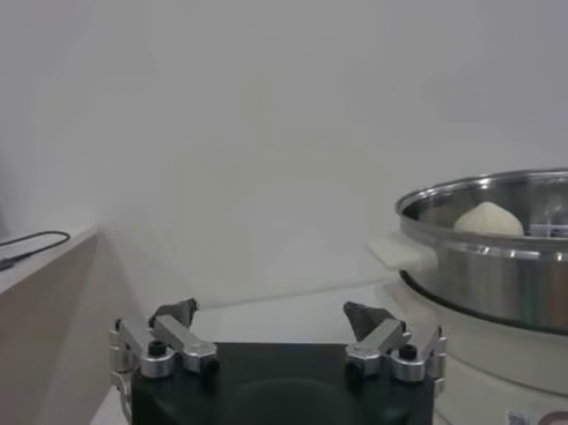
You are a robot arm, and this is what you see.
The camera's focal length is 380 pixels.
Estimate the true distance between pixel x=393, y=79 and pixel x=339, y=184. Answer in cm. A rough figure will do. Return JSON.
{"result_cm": 21}
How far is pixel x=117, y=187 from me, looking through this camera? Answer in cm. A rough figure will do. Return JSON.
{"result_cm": 70}
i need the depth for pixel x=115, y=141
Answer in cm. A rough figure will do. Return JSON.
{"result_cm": 69}
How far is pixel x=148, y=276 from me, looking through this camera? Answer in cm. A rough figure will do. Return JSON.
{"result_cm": 73}
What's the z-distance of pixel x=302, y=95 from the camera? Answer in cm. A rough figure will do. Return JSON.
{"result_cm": 69}
